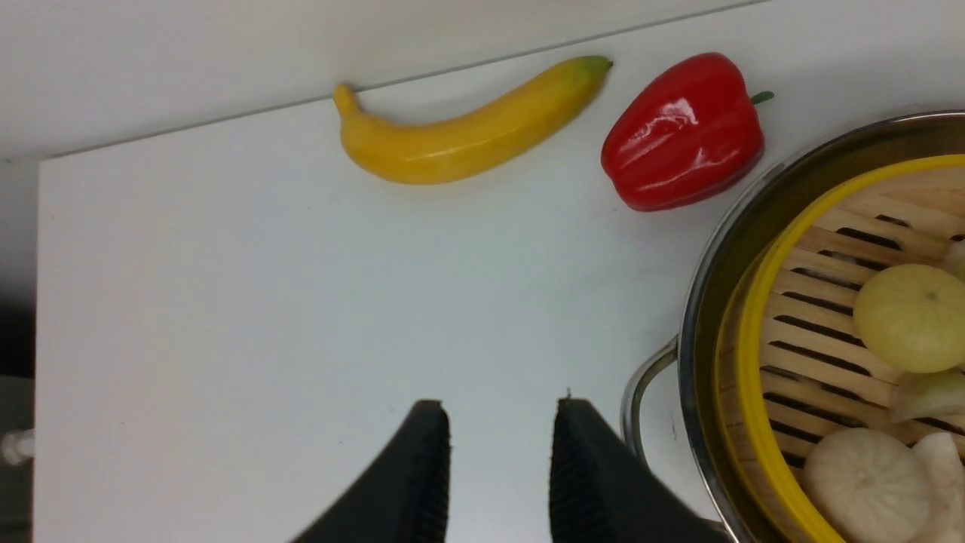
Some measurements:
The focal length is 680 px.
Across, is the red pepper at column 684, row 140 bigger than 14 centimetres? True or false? false
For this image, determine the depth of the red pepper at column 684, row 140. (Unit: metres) 0.374 metres
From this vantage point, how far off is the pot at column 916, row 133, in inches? 13.7 inches
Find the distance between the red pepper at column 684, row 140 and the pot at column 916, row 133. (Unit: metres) 0.114 metres
